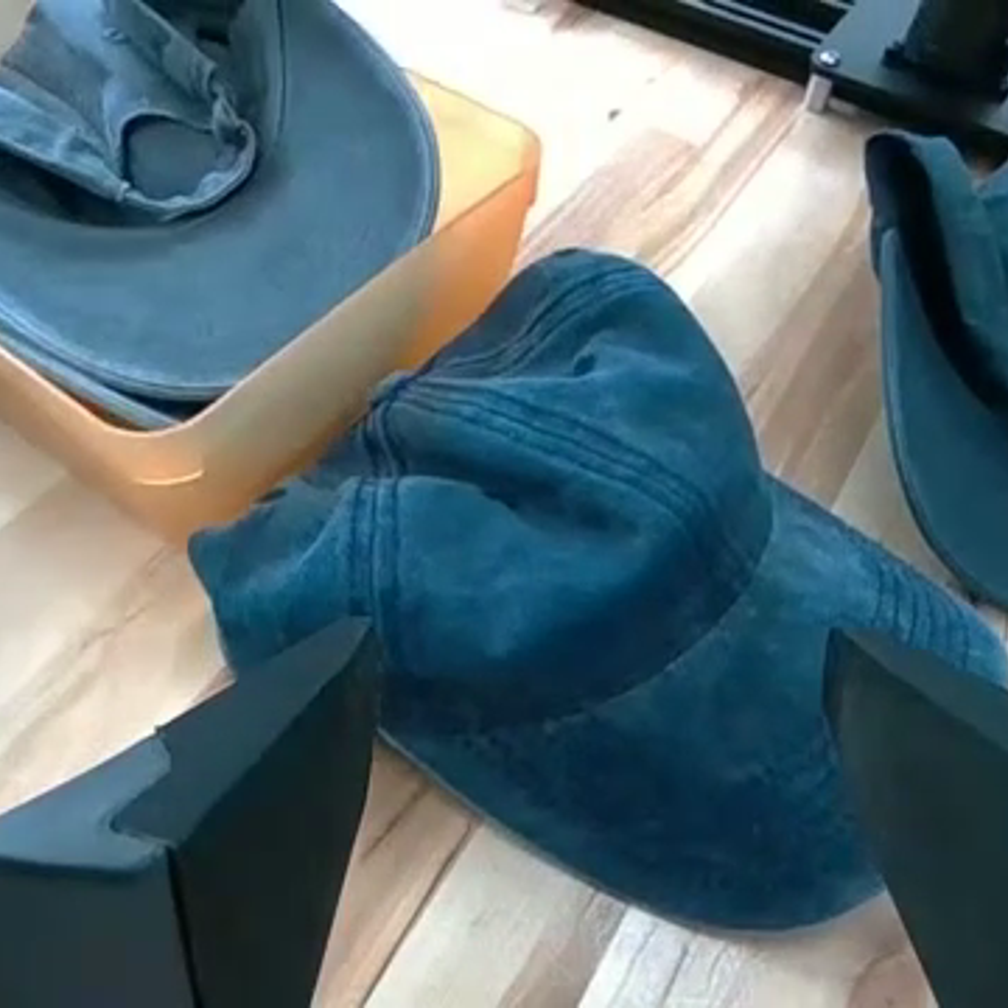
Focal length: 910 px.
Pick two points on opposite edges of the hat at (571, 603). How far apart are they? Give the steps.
True size ≈ 20.2 cm
Edge pixels: (376, 397), (853, 901)
Apparent size = √((853 - 376)² + (901 - 397)²) = 694 px
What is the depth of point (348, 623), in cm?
10.3
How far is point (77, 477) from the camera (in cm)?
30.9
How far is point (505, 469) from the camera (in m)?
0.25
